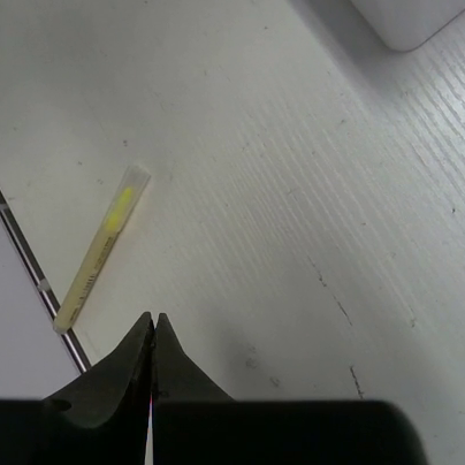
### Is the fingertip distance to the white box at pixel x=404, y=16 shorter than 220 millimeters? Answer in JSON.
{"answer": true}

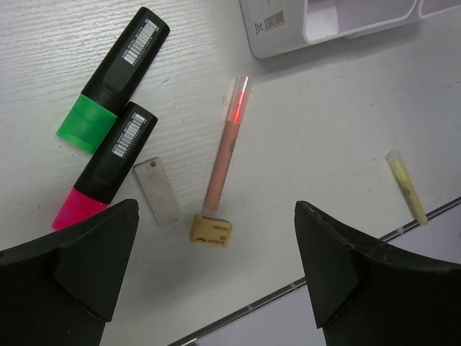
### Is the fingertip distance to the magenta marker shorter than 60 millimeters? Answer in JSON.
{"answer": false}

